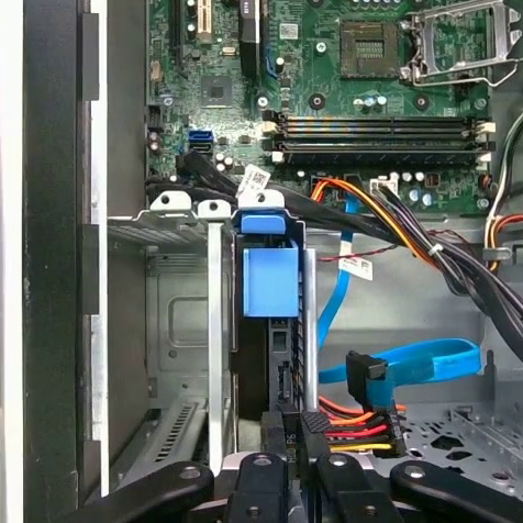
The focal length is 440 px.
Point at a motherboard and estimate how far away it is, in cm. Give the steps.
Position in the image: (290, 86)
Endpoints: (147, 105), (488, 105)
Size in pixels = 488 − 147 = 341 px
True size ≈ 24.1 cm
Depth = focal length × true size ÷ size in pixels = 440 × 24.1 ÷ 341 = 31.1 cm
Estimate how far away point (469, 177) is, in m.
0.311
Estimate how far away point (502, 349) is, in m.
0.266
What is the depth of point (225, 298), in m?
0.171
